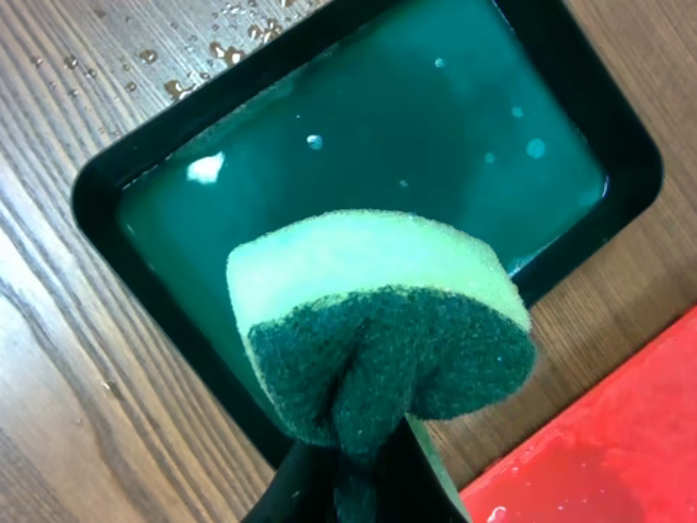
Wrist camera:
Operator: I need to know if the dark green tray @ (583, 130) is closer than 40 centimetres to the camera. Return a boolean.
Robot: True
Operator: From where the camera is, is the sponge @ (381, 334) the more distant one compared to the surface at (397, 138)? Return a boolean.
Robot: False
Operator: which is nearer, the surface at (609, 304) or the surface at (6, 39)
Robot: The surface at (6, 39)
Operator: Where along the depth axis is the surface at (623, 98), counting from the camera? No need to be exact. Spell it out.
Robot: Twenty-six centimetres
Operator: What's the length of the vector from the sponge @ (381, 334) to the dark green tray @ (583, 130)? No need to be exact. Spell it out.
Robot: Twenty-eight centimetres
